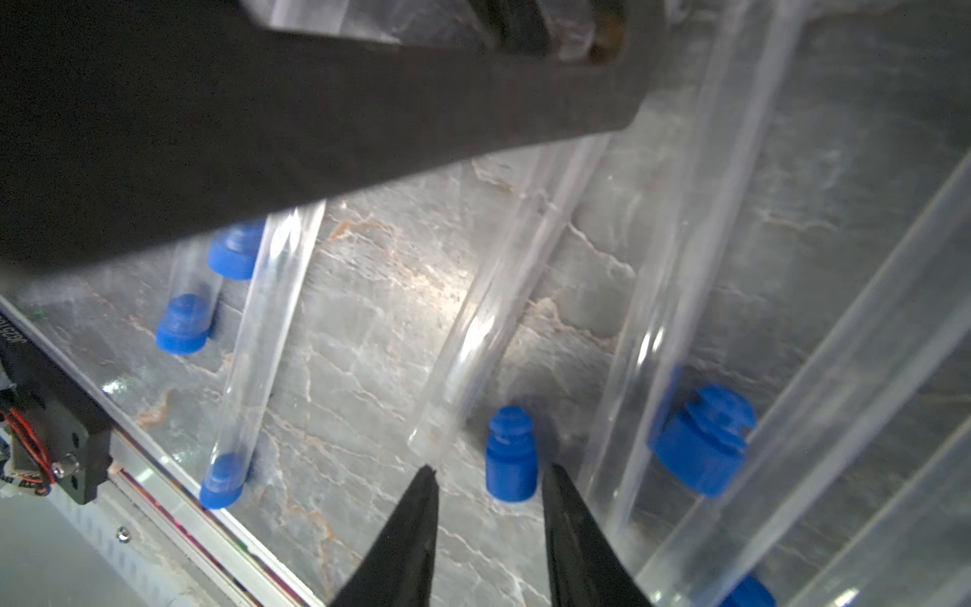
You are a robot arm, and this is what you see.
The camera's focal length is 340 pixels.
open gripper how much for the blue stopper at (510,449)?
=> 0.014 meters.
